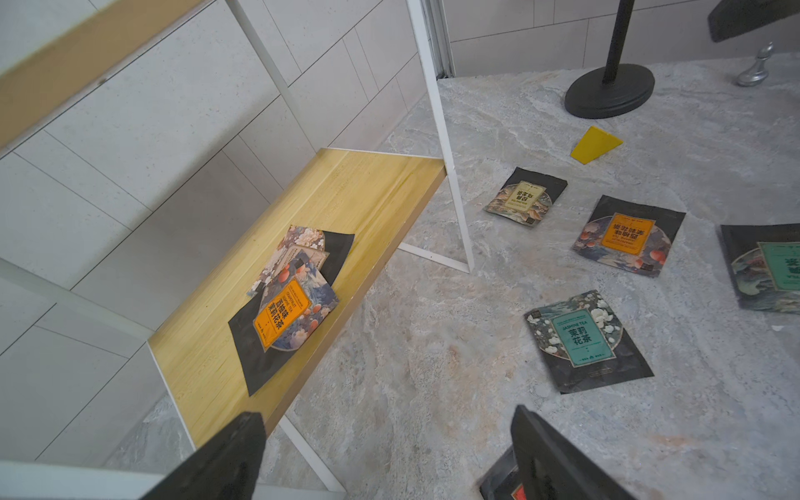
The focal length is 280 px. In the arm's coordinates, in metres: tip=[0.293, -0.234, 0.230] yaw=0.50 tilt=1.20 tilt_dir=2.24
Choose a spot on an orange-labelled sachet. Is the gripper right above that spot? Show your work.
Orange-labelled sachet: at (283, 314)
Spot straight below the gripper: (482, 477)
Gap right in the picture ≈ -0.109 m
Gap up in the picture ≈ 0.088 m
Picture right, in the arm's axes = (cos(yaw), sin(yaw)) = (cos(0.50), sin(0.50)) = (0.878, 0.479)
Picture up, in the arm's axes = (-sin(yaw), cos(yaw)) = (-0.479, 0.878)
Move = gap right * picture right + gap up * picture up = -0.109 * (0.878, 0.479) + 0.088 * (-0.479, 0.878) = (-0.138, 0.025) m
New position = tip + move = (0.293, -0.234) + (-0.138, 0.025) = (0.155, -0.209) m
Distance to move = sqrt((-0.138)^2 + 0.025^2) = 0.140 m
Lined up (within 0.02 m)? 0.140 >= 0.02, so no
